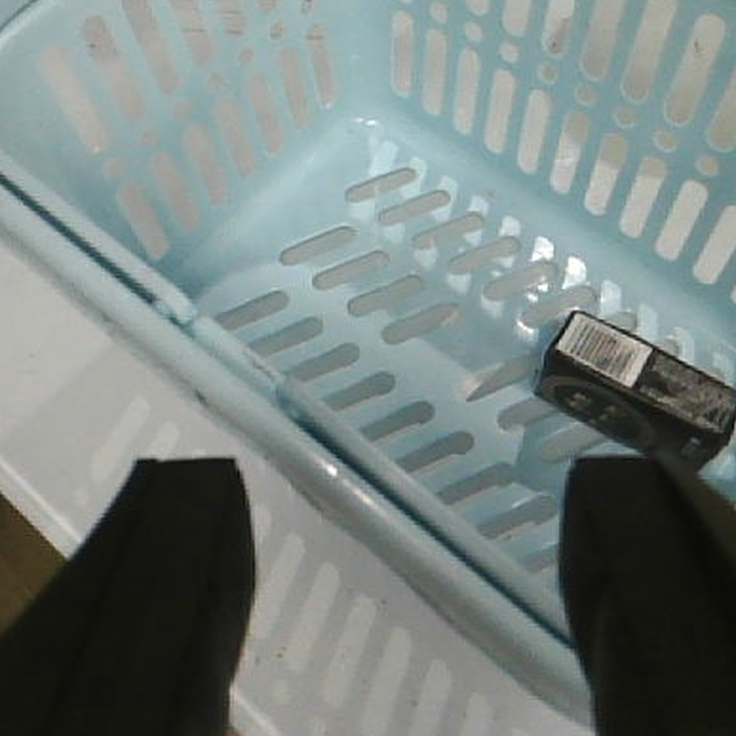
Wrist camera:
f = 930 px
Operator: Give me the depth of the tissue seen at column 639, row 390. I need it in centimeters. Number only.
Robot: 35.4
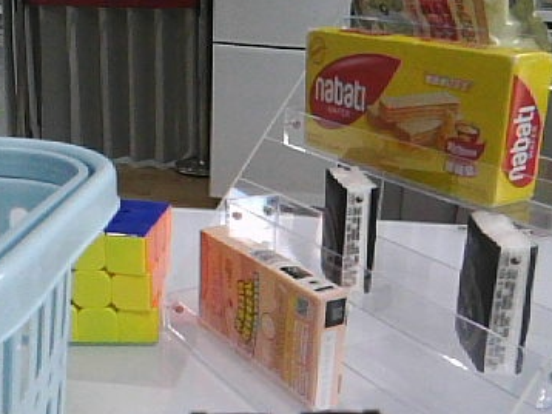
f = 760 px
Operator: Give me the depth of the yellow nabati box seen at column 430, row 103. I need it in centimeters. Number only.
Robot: 48.7
